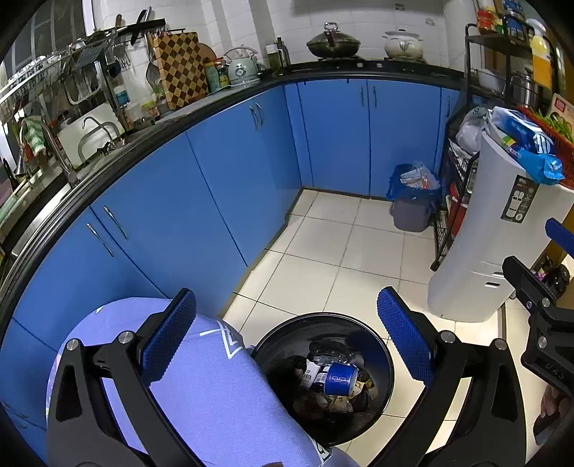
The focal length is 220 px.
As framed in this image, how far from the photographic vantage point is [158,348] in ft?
0.215

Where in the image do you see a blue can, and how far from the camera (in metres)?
[339,377], 0.364 metres

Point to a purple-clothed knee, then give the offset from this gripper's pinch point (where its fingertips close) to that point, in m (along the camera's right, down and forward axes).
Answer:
(201, 380), offset (-0.108, 0.156, 0.090)

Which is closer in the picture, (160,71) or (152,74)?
(160,71)

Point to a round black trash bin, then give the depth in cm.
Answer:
(385, 353), 26.2 cm

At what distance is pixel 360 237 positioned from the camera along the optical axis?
3.730 feet

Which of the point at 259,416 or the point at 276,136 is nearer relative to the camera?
the point at 259,416

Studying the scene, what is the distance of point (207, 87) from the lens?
1047mm

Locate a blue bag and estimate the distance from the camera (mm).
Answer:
(427, 195), 873 mm

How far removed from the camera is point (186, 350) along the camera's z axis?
0.833ft

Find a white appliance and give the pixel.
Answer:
[495,244]

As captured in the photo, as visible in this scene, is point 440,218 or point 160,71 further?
point 440,218

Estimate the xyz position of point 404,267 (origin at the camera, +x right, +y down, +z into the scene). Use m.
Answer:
(0.566, 0.174, 0.940)

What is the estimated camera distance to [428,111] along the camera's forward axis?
79.3 cm

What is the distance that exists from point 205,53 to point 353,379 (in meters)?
1.648

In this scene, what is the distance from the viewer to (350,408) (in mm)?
366

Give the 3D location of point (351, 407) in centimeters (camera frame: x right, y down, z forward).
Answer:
(14.8, 39.8, 36.6)

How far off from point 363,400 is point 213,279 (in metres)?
0.696

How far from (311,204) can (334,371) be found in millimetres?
1132

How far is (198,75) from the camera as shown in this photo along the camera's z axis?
0.943m

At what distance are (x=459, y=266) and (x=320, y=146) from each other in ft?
3.211

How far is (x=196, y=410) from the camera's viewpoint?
7.44 inches
